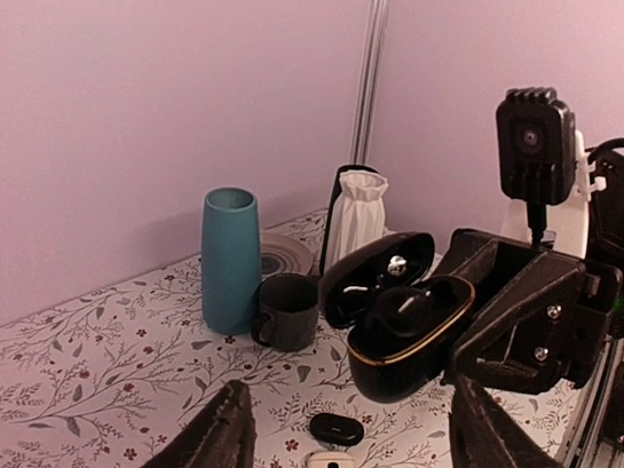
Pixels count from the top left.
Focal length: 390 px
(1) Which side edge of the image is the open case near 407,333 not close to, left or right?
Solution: Left.
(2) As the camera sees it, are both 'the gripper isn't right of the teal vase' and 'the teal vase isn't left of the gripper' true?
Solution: No.
